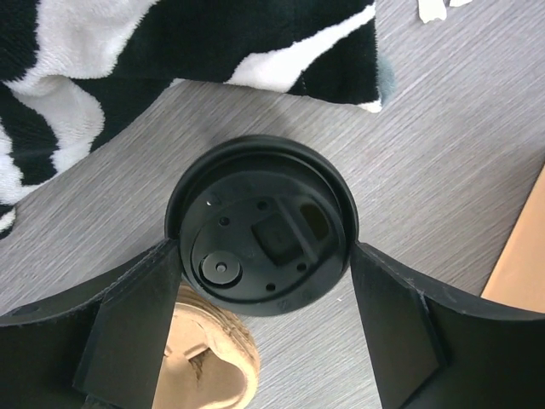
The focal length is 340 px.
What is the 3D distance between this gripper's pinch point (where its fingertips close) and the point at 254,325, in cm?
16.1

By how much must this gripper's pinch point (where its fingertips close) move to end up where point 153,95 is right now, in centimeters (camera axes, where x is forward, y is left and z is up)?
(3.2, 6.2, 7.9)

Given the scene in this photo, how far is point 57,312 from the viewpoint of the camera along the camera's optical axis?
7.0 centimetres

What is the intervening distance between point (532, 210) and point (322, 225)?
0.21 m

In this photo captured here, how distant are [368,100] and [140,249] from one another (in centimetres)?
19.2

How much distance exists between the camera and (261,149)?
13.8 cm

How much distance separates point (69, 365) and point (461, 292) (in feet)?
0.30

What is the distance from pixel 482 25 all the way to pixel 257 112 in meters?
0.15

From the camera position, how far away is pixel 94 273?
258 millimetres

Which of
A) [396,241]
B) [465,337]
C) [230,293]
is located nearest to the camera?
[465,337]

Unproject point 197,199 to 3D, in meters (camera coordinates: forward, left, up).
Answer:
(0.131, 0.029, 0.003)

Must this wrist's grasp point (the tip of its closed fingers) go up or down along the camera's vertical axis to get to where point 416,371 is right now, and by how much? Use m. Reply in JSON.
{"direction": "down", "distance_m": 0.023}

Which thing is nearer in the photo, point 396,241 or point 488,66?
point 488,66

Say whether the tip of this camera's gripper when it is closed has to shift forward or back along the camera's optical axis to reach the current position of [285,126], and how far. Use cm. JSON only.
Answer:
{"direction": "forward", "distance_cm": 7.8}

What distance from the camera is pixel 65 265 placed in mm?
255

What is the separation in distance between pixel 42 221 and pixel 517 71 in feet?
1.14

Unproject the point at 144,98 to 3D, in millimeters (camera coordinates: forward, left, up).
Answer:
(175, 68, 57)

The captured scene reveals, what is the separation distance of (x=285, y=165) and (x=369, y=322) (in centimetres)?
6.7

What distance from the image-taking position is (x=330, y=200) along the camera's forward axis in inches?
5.46

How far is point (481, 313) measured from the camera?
6.9 cm

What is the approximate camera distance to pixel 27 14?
100 millimetres

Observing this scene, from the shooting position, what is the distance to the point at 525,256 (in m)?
0.25

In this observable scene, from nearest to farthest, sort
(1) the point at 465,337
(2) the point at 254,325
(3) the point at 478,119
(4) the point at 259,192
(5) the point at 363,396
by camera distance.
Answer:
1. (1) the point at 465,337
2. (4) the point at 259,192
3. (3) the point at 478,119
4. (2) the point at 254,325
5. (5) the point at 363,396

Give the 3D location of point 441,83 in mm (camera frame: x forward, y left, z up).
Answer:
(223, -113, 83)

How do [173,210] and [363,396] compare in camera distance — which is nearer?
[173,210]

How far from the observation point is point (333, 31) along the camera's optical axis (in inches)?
7.13
